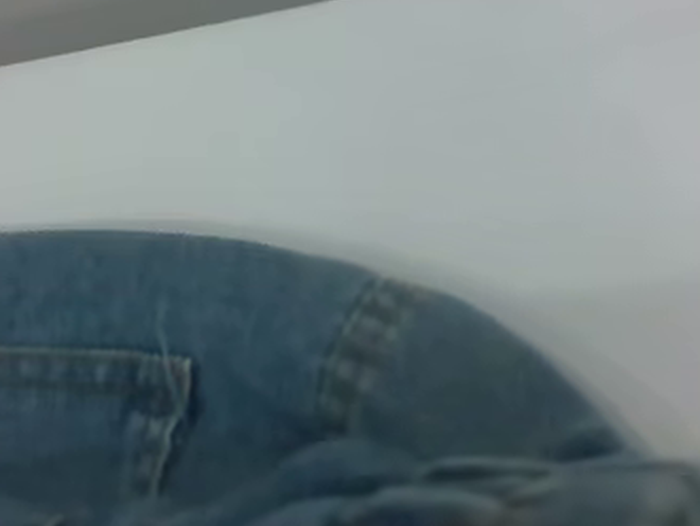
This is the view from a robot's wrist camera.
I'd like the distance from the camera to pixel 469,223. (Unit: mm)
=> 251 mm
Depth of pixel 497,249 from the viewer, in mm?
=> 245 mm
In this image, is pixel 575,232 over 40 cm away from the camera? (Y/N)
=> N
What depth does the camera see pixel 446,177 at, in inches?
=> 10.1 in
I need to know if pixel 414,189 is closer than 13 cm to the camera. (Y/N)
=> N
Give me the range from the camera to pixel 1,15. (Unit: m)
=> 0.434 m
